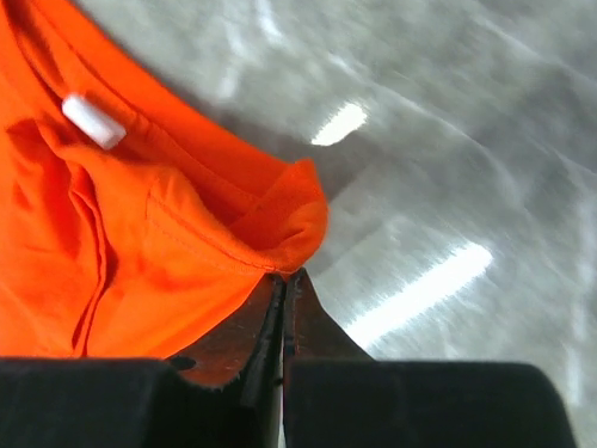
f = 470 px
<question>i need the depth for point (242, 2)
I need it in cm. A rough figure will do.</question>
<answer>About 17 centimeters.</answer>
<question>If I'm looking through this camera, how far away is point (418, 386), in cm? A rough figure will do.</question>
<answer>Roughly 3 centimeters.</answer>
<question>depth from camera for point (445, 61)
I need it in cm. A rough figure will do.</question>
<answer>Around 15 centimeters.</answer>
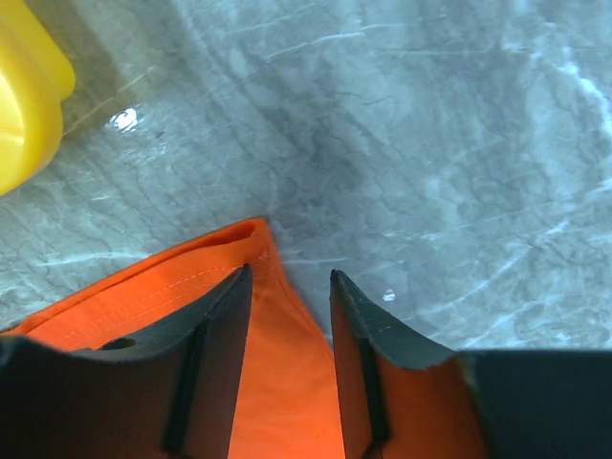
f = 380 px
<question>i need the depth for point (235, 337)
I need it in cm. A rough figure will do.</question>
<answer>About 12 centimeters.</answer>
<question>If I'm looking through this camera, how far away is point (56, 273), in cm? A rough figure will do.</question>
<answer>Roughly 16 centimeters.</answer>
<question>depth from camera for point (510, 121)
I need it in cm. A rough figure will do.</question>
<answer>Around 15 centimeters.</answer>
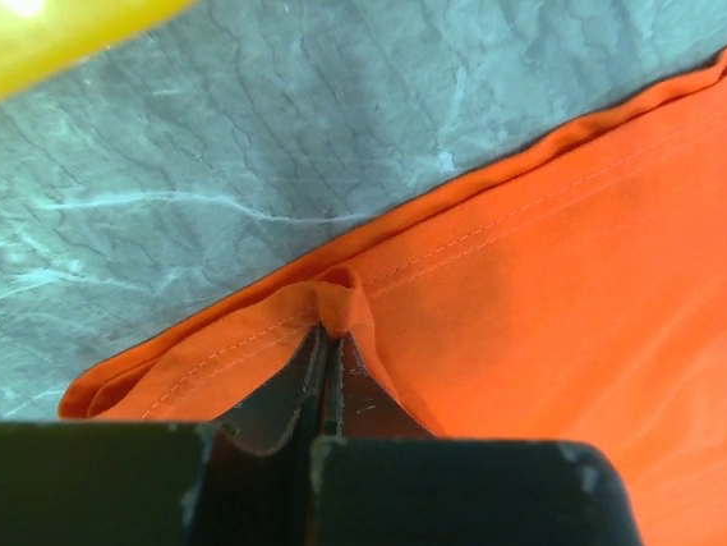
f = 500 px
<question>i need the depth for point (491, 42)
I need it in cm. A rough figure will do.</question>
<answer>About 12 centimeters.</answer>
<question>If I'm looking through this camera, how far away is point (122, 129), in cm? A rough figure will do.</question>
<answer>Roughly 11 centimeters.</answer>
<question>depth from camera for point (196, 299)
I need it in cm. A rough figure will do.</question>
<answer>Around 15 centimeters.</answer>
